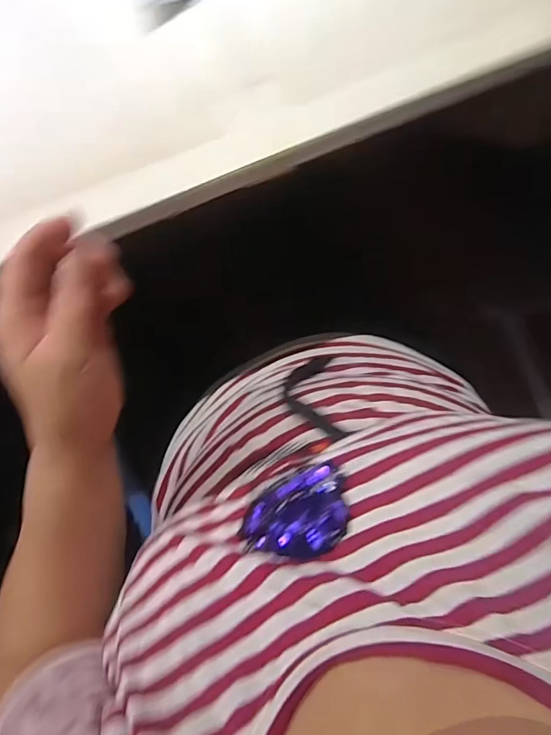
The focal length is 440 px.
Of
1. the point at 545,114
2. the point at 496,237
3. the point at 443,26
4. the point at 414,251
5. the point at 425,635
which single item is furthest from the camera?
the point at 414,251

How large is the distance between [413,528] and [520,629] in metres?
0.064

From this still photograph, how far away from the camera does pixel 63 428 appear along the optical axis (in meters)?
0.251

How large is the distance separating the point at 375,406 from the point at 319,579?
0.485 feet

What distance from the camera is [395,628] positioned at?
0.198 m

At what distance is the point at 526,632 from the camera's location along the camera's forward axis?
0.597 ft

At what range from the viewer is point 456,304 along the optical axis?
0.726 meters

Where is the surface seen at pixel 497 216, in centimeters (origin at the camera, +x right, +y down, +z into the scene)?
(32.8, -22.3, 65.2)

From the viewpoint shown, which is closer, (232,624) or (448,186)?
(232,624)

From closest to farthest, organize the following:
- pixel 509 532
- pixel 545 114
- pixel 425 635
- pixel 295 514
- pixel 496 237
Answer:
pixel 425 635, pixel 509 532, pixel 295 514, pixel 545 114, pixel 496 237

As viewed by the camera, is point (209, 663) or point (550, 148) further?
point (550, 148)

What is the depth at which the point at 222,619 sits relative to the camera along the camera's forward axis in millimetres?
232

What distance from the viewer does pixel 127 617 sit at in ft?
0.834

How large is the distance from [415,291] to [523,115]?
0.929 ft

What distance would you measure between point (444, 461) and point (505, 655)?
3.77 inches

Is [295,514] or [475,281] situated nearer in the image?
[295,514]

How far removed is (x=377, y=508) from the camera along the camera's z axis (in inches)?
9.83

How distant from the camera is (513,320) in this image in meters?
0.673

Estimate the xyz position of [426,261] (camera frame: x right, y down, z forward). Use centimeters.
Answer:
(25.4, -17.8, 74.0)

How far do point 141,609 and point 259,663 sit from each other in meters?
0.080

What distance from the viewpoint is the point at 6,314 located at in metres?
0.236

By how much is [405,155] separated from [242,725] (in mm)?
741

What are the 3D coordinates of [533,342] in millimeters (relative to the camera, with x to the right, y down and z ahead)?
(388, -38, 663)
